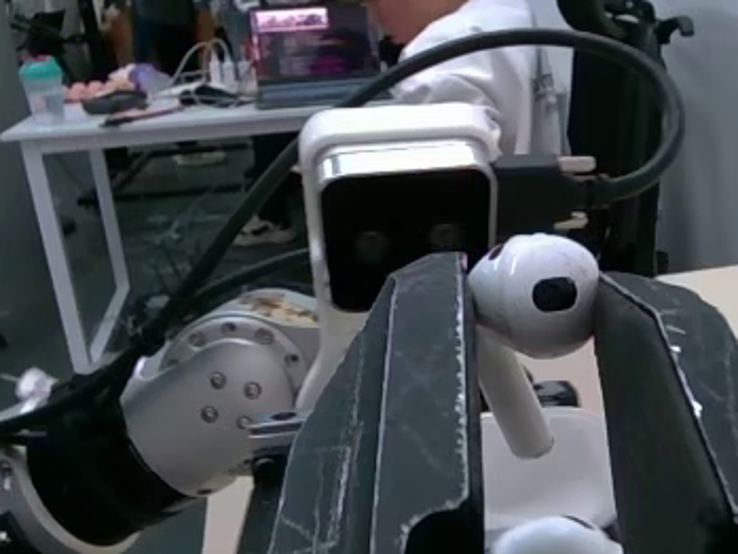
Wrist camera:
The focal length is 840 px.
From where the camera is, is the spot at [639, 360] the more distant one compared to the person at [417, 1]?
No.
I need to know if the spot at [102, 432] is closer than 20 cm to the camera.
No.
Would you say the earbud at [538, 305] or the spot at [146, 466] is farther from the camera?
spot at [146, 466]
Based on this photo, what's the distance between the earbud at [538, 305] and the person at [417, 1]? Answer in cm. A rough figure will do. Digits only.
116
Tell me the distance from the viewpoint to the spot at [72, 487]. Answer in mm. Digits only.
297
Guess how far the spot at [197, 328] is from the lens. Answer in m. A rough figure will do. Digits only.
0.28
